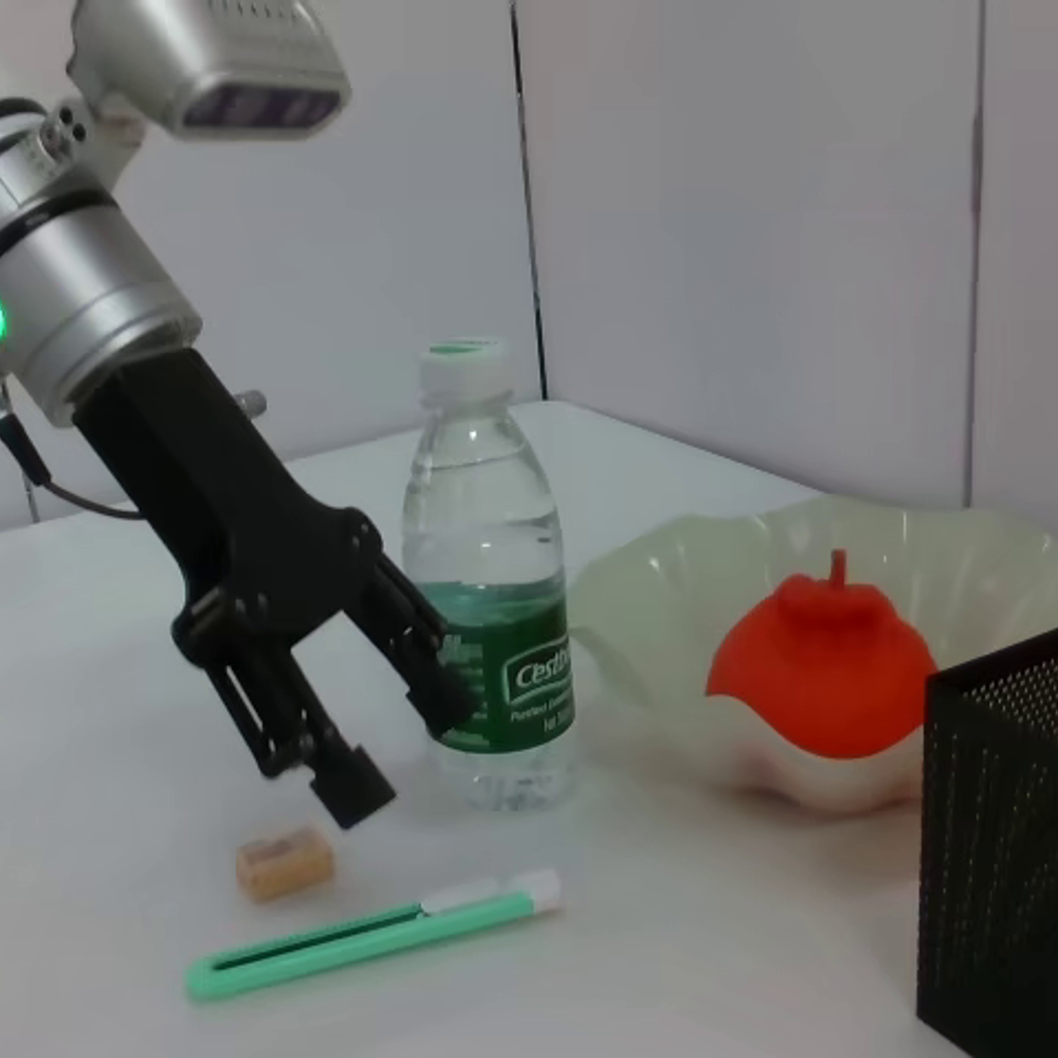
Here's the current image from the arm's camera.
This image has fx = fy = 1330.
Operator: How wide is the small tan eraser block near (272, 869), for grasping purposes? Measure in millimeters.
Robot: Around 19 millimeters
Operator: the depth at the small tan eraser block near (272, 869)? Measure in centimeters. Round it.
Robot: Around 48 centimeters
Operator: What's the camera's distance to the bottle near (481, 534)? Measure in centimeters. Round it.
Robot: Around 47 centimeters
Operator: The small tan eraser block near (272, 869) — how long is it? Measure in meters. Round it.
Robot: Around 0.03 meters
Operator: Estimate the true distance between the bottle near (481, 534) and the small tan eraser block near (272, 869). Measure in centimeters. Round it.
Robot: Around 14 centimeters
